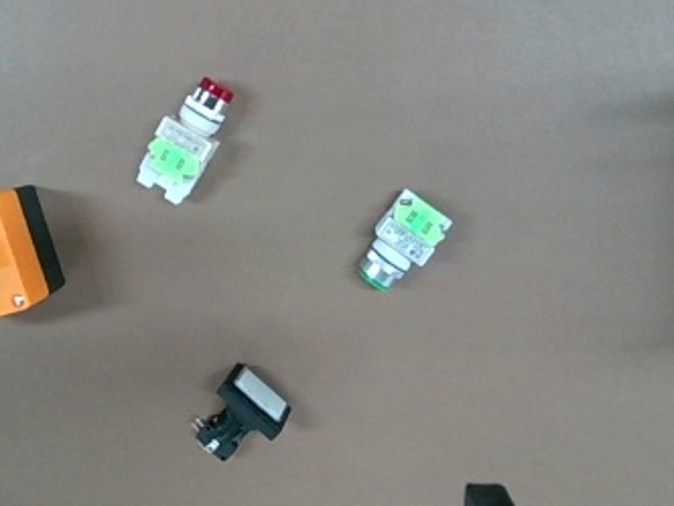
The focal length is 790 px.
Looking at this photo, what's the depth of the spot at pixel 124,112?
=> 52.6 cm
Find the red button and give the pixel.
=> 183,143
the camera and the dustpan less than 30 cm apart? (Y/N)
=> I can't find the dustpan in this picture.
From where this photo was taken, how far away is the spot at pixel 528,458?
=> 56.7 cm
